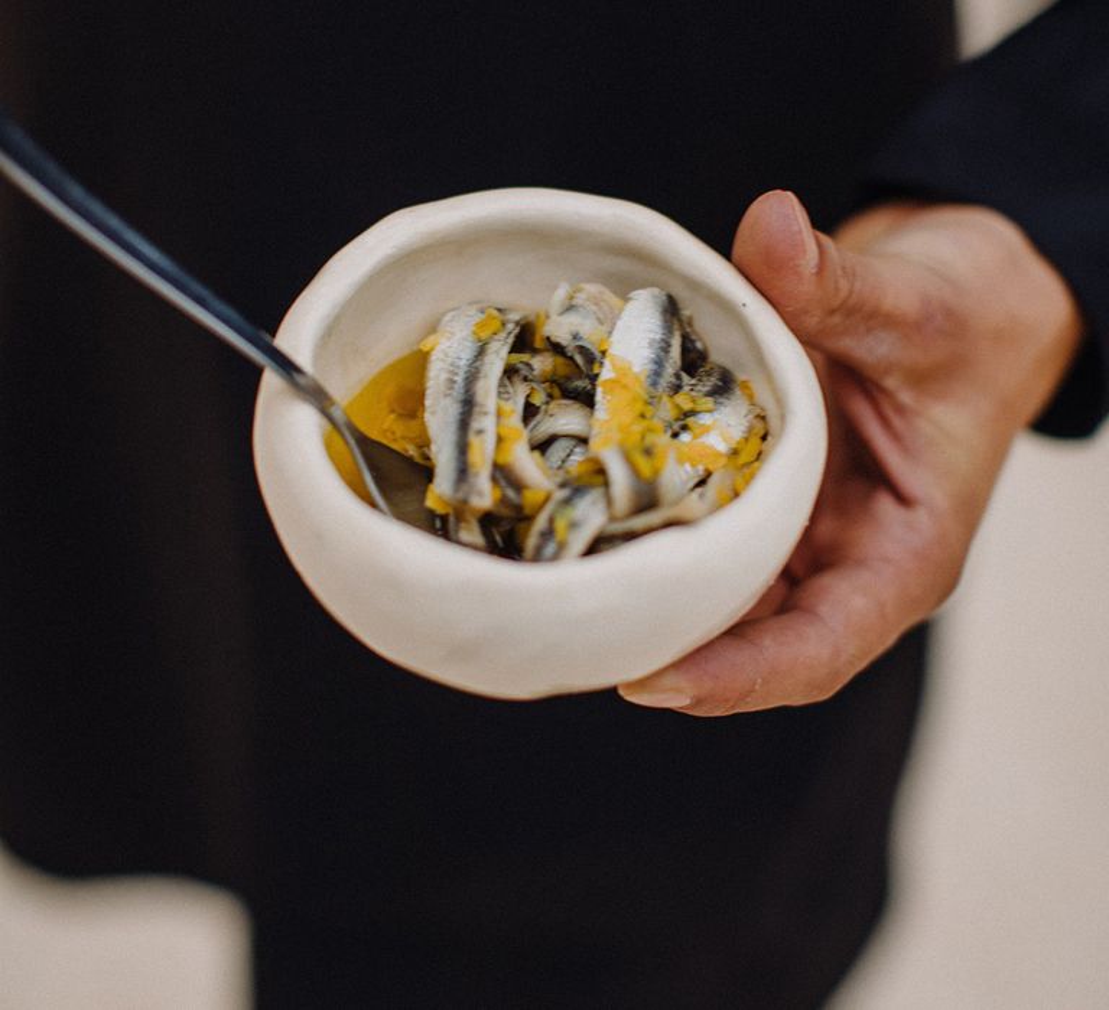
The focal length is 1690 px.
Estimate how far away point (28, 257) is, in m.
0.509
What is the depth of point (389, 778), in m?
0.524
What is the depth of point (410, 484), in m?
0.378
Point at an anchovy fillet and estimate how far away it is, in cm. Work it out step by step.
Position in the image: (467, 401)
Endpoints: (457, 507), (475, 303)
Size in the image = √((475 − 457)² + (507 − 303)²) = 205 px
True size ≈ 4.4 cm
Distance from the camera = focal length × true size ÷ size in the image = 1690 × 4.4 ÷ 205 = 36.3 cm
